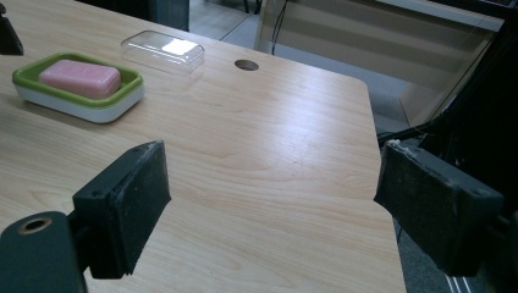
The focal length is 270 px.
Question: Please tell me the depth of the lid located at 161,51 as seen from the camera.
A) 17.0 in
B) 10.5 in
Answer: A

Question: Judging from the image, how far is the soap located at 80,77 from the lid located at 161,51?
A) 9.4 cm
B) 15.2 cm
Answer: B

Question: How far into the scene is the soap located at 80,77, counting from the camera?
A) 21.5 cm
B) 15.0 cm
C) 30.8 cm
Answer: C

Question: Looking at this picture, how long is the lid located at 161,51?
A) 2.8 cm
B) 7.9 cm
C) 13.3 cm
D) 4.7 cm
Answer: C

